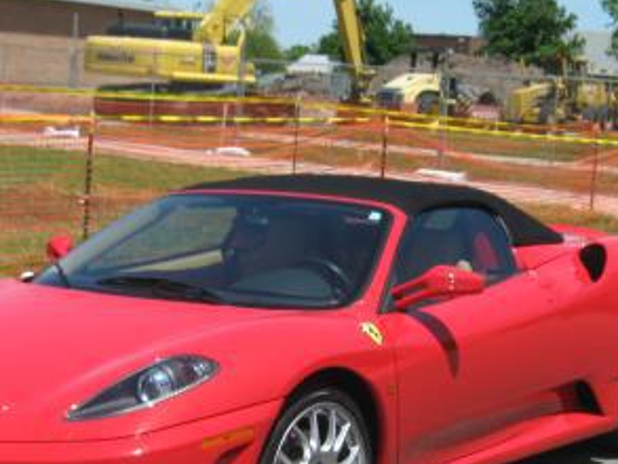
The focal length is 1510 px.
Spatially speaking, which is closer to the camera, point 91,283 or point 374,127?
point 91,283

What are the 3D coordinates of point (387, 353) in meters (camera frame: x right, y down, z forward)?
(0.29, 0.44, 5.54)

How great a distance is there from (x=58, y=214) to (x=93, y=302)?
1114cm

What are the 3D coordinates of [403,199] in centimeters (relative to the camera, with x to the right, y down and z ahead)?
(39, -13, 626)

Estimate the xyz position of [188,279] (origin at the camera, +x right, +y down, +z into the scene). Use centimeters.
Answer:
(-47, 18, 587)

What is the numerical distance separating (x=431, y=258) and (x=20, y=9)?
58269 millimetres

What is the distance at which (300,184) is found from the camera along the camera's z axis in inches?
255

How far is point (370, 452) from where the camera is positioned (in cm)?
549

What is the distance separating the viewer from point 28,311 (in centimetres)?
553

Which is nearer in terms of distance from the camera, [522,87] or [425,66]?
[522,87]

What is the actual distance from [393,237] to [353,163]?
22.4m

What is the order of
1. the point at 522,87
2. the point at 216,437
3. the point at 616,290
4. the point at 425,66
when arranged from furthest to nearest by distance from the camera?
the point at 425,66 → the point at 522,87 → the point at 616,290 → the point at 216,437

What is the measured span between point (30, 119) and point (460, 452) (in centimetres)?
887

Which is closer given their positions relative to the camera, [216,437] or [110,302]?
[216,437]

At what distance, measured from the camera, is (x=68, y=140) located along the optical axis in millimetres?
28565

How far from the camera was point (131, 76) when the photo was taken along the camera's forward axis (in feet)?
131

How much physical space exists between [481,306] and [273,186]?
1030mm

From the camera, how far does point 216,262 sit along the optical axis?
6.05 m

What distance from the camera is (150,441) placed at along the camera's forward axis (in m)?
4.62

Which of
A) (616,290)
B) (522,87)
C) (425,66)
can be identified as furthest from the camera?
(425,66)

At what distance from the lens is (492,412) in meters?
6.20

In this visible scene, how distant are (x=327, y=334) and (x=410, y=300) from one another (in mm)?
558

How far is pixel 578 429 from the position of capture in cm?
684
